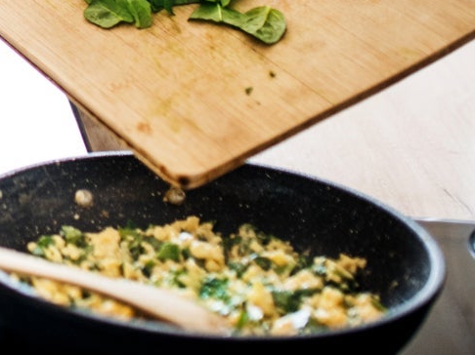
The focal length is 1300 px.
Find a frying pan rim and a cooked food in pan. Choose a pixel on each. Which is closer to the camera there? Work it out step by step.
Frying pan rim: pixel (169, 330), depth ≈ 67.3 cm
Cooked food in pan: pixel (215, 274), depth ≈ 78.6 cm
Compare the depths: 67.3 < 78.6
Closer: frying pan rim
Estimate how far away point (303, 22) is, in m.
0.88
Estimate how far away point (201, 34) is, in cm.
87.0
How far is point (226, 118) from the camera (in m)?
0.79
